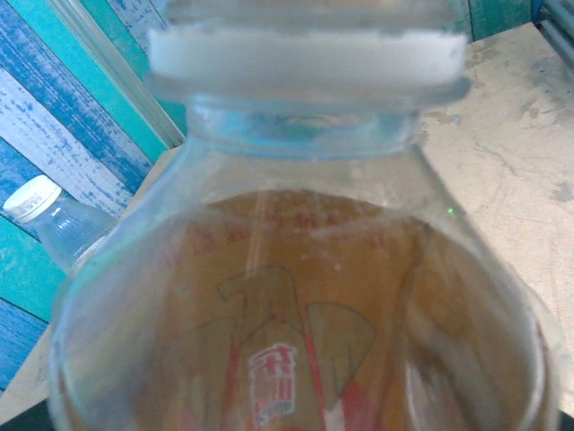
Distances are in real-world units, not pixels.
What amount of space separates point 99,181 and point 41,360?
0.321 m

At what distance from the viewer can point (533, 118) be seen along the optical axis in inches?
14.19

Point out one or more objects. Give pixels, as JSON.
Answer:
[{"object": "orange bottle", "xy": [296, 297]}]

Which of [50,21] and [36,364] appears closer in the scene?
[36,364]

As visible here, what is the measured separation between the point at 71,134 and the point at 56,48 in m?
0.159

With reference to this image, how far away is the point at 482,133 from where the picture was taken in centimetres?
37.9

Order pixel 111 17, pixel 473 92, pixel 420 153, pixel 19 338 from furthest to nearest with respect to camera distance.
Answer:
pixel 111 17 → pixel 19 338 → pixel 473 92 → pixel 420 153

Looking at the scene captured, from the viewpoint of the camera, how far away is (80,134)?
0.637 m

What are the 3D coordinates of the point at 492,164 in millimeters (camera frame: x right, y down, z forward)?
(202, -51, 344)

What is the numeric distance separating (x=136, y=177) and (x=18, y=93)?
238 millimetres

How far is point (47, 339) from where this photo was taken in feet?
1.479

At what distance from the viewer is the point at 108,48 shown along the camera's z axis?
2.241 feet

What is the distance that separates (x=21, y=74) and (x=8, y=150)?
135 mm

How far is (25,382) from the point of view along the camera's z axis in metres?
0.442

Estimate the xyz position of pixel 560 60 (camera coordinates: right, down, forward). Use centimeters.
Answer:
(31.5, -18.0, 40.2)

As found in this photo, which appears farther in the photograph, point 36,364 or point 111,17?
point 111,17

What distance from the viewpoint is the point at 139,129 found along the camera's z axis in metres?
0.759

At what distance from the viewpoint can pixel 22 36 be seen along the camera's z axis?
57.9 centimetres
